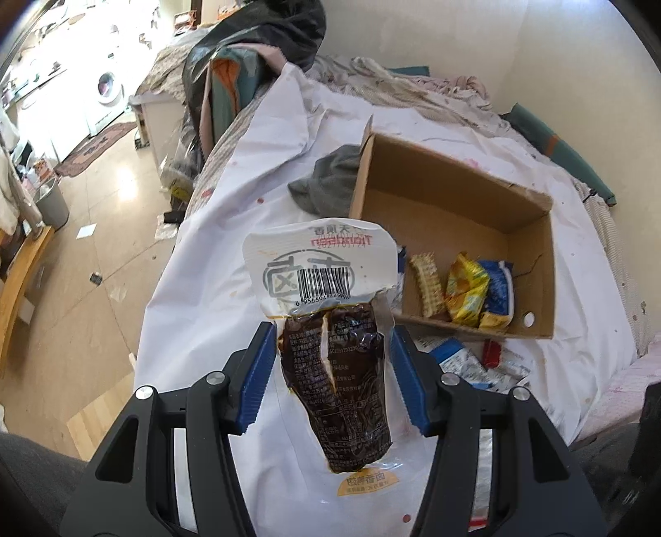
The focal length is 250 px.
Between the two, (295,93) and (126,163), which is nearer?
(295,93)

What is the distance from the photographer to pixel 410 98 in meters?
0.780

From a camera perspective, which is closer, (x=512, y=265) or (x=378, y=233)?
(x=378, y=233)

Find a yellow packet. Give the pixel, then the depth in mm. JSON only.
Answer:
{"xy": [467, 293], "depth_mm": 271}

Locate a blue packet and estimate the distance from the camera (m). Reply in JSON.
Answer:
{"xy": [500, 289], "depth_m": 0.296}

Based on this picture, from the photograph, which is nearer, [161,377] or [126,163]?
[161,377]

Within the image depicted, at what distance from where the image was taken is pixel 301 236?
119 millimetres

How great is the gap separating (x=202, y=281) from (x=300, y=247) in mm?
228

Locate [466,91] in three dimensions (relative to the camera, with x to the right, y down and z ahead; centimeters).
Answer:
(62.7, -80.9, 85.4)

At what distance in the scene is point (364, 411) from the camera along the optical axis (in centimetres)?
10.4

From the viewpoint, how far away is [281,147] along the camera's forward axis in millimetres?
431

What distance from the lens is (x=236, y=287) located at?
28.9cm

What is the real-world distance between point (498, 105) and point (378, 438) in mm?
2106

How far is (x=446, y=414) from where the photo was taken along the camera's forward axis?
0.062m

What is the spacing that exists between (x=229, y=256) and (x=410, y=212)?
25.3 cm

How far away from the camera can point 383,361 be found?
0.364 feet

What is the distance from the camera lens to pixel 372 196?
344mm

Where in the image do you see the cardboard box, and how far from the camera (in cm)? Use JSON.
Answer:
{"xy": [454, 231], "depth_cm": 34.5}

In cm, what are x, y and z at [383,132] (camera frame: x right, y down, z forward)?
(13.5, -34.7, 59.4)

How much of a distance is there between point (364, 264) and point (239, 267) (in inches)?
8.88

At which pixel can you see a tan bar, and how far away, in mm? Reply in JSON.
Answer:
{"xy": [427, 284], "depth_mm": 311}
